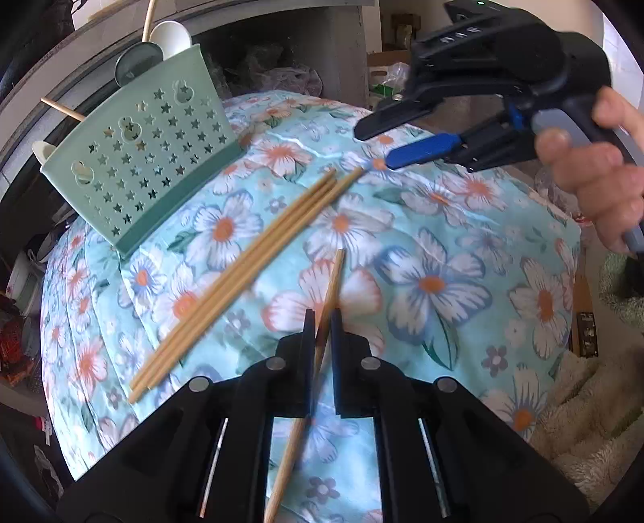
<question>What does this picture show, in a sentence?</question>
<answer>It shows black gripper jaws around a wooden stick over a flowery blue cloth, with more sticks, a green utensil holder and a hand-held gripping tool nearby.</answer>
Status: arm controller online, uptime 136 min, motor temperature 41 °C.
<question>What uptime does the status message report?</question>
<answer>The reported uptime is 136 min.</answer>
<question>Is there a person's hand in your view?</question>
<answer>Yes, at the right.</answer>
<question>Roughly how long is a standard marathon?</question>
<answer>A marathon is about 42.2 kilometres long.</answer>
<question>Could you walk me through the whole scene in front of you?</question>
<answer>A round surface is covered with a light blue cloth printed with flowers, and several wooden sticks lie on it, one of them between my black gripper jaws. A pale green holder with punched holes stands at the upper left with utensils in it. At the upper right, a hand holds another black gripping tool with blue parts, and there is household clutter in the background.</answer>
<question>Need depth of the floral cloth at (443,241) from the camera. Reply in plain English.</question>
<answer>Somewhere near 15.8 centimetres.</answer>
